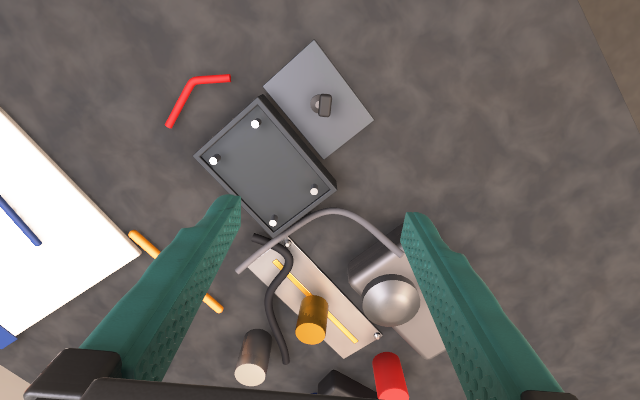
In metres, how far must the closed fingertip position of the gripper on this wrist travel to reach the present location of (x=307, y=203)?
0.306

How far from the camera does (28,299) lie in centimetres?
57.0

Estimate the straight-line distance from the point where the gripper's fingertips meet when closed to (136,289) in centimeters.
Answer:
9.2

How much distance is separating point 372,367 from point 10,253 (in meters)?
0.644

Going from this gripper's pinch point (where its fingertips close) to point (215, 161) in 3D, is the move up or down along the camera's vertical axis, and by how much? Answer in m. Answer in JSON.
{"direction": "up", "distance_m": 0.059}

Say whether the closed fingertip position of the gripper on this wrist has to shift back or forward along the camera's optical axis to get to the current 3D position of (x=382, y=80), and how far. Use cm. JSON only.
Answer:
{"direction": "forward", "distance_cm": 27.6}

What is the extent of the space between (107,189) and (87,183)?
2.9cm

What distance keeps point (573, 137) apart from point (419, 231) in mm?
460

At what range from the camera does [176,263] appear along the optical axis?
0.105 m

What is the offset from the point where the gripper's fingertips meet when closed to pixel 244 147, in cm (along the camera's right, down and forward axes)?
(-10.1, -7.9, 27.6)

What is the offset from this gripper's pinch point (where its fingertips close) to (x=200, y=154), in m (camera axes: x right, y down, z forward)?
(-0.158, -0.069, 0.274)

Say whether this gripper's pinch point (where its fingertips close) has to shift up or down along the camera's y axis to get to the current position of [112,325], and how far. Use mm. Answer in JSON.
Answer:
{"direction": "down", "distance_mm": 21}

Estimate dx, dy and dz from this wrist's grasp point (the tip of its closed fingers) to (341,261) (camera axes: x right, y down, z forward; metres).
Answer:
(0.034, 0.091, 0.381)

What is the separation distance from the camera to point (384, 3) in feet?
1.347

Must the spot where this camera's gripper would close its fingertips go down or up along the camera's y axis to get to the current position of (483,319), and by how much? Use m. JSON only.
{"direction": "down", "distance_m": 0.024}

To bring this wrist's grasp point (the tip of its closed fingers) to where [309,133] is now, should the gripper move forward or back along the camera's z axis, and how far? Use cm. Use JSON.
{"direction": "forward", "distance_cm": 29.7}

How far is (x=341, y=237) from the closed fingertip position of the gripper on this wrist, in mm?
370

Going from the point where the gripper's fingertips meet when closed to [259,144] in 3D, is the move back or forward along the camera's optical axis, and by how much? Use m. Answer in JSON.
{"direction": "forward", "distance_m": 0.274}

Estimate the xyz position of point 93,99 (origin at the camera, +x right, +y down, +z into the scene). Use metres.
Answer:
(-0.307, -0.136, 0.457)

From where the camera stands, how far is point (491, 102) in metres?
0.453
